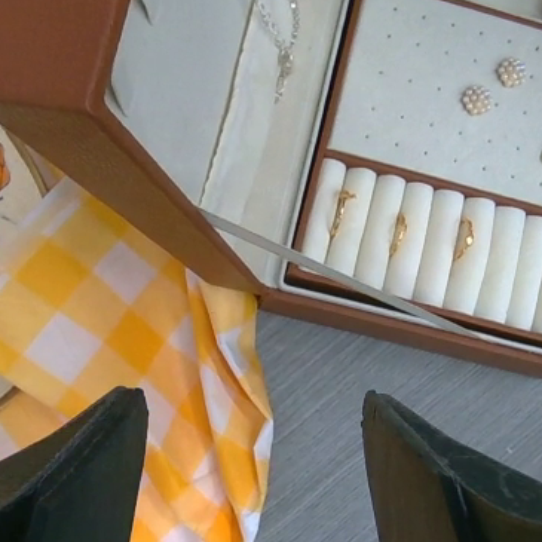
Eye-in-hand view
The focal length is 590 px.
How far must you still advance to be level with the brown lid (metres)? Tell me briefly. Approximately 0.024m.
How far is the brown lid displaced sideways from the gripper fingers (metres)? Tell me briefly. Approximately 0.035m to the left.
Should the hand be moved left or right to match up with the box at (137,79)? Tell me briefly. Easy: left.
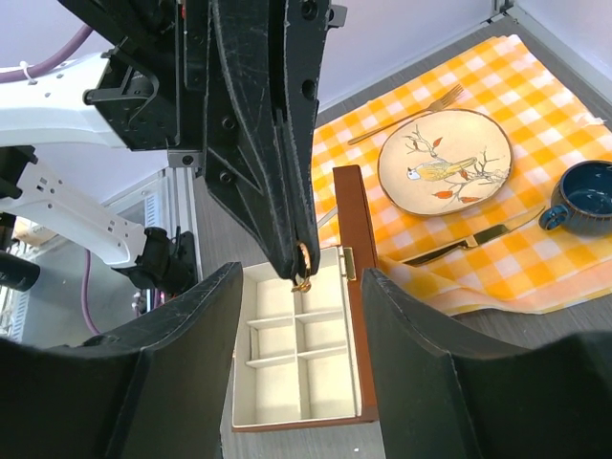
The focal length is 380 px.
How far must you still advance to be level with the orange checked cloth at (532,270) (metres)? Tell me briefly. Approximately 0.182m.
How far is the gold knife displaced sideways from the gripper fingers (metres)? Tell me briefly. Approximately 0.256m to the right.
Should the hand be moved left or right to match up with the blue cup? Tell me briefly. Easy: right.
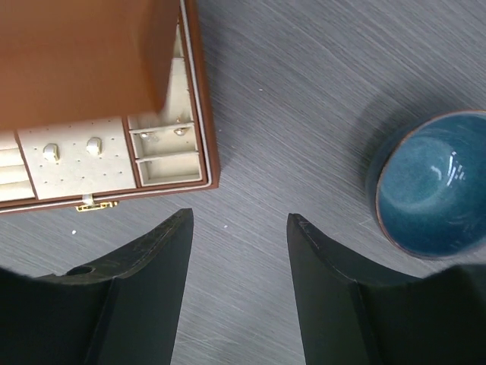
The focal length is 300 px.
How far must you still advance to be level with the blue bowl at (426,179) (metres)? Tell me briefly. Approximately 0.127m.
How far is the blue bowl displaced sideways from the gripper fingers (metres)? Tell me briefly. Approximately 0.200m to the right.
